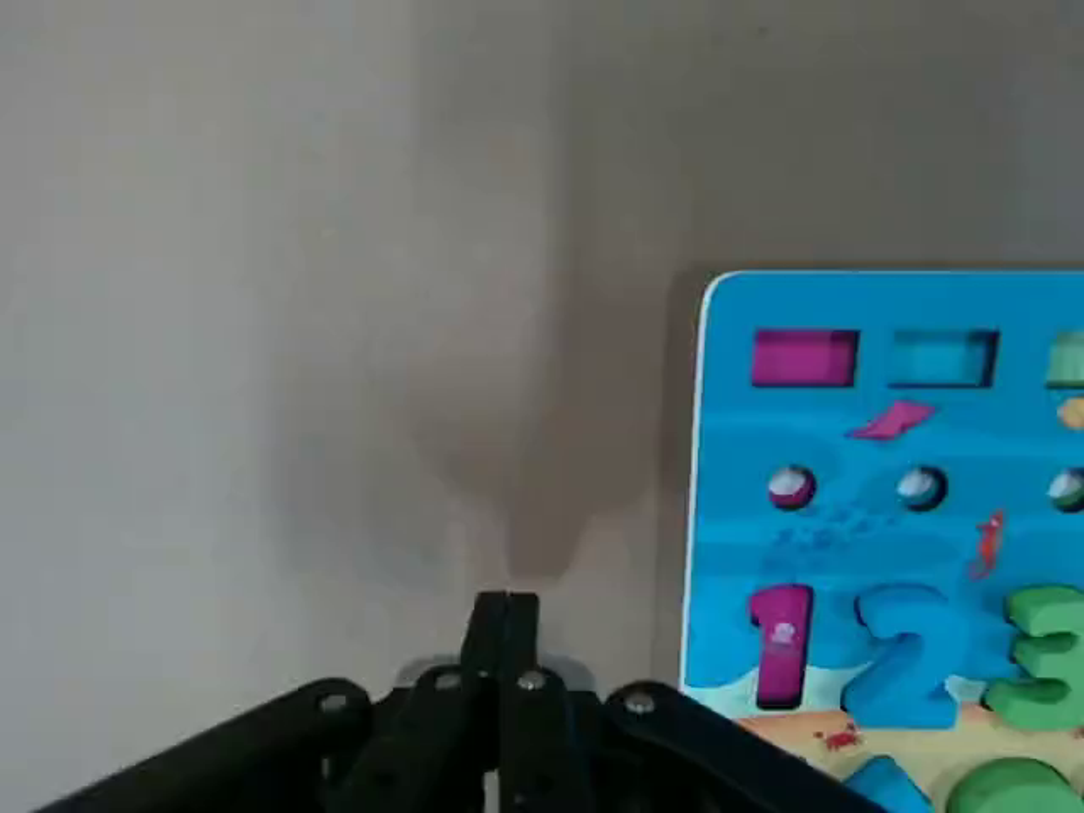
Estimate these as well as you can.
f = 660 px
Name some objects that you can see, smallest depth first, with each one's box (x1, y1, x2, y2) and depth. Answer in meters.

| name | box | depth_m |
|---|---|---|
| blue wooden puzzle board | [681, 271, 1084, 718] | 0.157 |
| blue puzzle piece | [842, 584, 969, 728] | 0.165 |
| magenta number one piece | [750, 584, 813, 710] | 0.170 |

